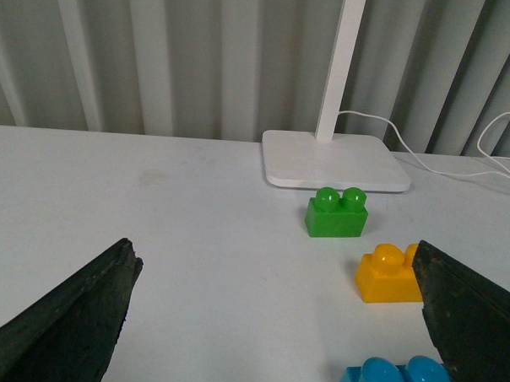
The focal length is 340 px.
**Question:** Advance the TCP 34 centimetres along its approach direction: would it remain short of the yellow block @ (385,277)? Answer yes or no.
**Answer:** No

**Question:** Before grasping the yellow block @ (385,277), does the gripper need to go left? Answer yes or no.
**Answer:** No

